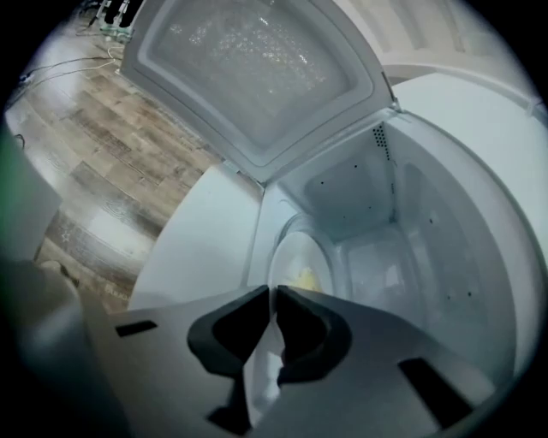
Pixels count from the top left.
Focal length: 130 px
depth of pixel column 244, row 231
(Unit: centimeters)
It's roughly 17.8 cm from the lens.
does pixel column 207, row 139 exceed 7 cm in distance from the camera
yes
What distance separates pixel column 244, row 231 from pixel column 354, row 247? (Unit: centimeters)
Roughly 29.1 cm in a straight line.
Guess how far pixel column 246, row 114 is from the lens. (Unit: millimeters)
Approximately 142 mm.
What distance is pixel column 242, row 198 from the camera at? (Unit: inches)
It's 7.8 in away.
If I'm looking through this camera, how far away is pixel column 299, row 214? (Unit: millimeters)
214 mm.
